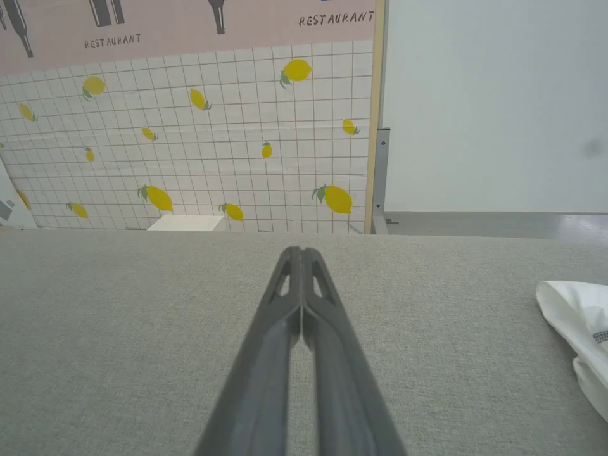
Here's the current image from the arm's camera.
- Does point x=280, y=211 lie beyond 2m of the camera?
- No
- Looking at this photo, what's the depth of point x=389, y=192? Reply in plain English.
- The camera depth at point x=389, y=192 is 1.063m.
- What is the distance between the camera and point x=349, y=205? Reply in plain English.
- Seen from the camera, point x=349, y=205 lies at a depth of 0.906m.
